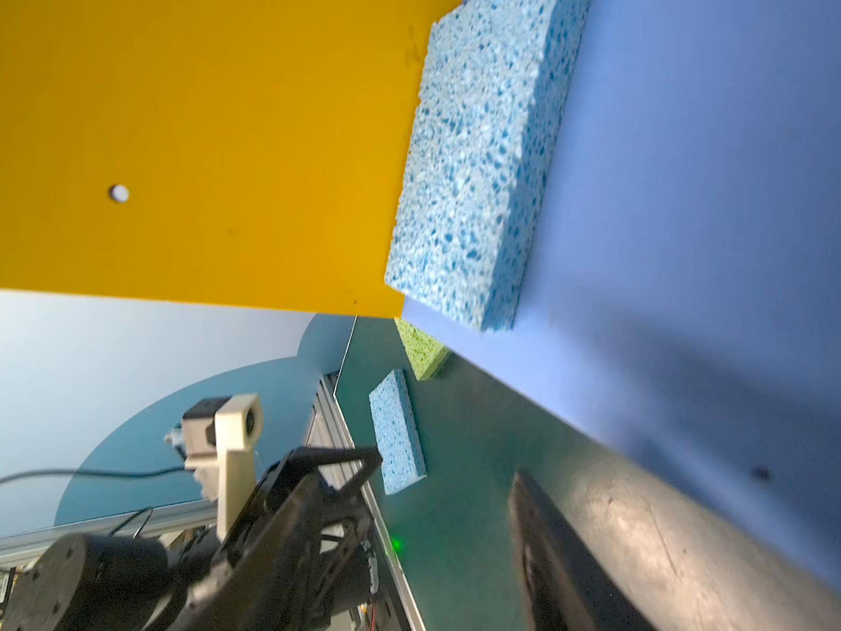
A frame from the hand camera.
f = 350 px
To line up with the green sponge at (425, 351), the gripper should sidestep right.
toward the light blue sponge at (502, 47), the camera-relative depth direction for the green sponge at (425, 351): closer
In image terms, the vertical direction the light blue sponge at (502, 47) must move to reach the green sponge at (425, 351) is down.
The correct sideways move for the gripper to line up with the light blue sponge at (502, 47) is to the right.
